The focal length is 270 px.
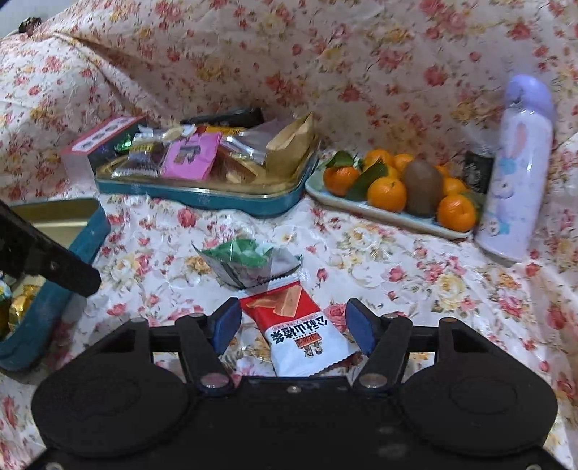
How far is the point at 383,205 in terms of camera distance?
9.96 inches

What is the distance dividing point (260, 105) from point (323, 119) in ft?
0.334

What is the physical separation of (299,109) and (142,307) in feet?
1.078

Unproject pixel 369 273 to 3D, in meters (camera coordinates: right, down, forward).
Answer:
(0.058, 0.028, 0.208)

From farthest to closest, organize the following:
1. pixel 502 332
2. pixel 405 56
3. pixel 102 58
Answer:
pixel 102 58
pixel 405 56
pixel 502 332

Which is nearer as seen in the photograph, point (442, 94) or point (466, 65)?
point (466, 65)

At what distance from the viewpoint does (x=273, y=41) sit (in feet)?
0.934

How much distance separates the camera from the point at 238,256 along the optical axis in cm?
18.0

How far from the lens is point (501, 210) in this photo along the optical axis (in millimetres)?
206

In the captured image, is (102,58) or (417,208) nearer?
(417,208)

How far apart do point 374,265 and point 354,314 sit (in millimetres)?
103

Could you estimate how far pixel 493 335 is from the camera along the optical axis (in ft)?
0.506

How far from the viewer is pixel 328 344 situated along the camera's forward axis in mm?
145

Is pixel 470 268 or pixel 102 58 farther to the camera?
pixel 102 58

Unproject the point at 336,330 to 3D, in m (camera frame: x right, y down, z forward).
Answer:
(0.025, 0.056, 0.155)

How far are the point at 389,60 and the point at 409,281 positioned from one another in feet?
0.827

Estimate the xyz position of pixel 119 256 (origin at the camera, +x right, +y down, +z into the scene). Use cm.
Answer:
(-16.7, 1.7, 21.5)

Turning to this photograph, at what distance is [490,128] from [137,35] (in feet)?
1.795

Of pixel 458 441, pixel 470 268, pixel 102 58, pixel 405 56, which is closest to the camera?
pixel 458 441

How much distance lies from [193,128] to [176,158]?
0.092 metres

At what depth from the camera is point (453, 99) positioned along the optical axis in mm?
254

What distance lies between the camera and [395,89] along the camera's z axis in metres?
0.281

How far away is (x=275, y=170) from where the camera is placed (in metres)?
0.275
